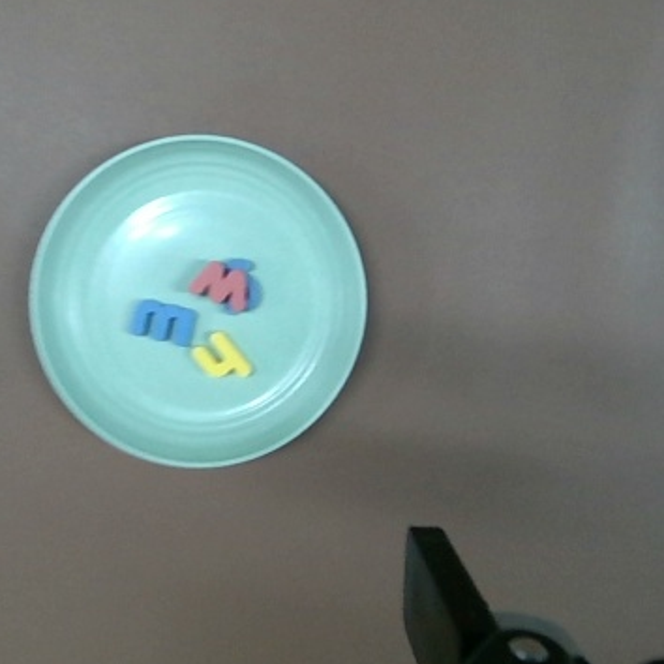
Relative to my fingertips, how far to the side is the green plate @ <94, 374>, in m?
Left by 0.080 m.

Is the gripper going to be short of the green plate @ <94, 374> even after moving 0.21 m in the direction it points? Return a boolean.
True

